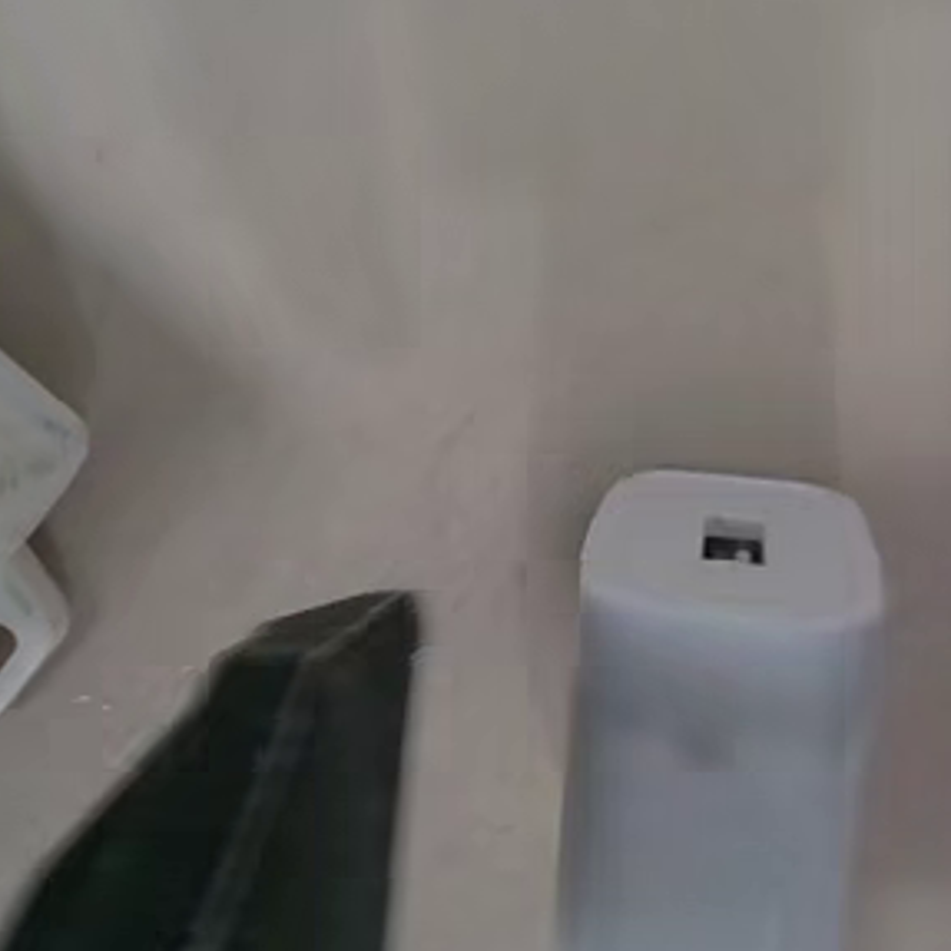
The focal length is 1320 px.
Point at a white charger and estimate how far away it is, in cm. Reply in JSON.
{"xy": [733, 591], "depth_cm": 10.0}
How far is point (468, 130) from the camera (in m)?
0.114
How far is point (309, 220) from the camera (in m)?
0.118
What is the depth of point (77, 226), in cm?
11.9
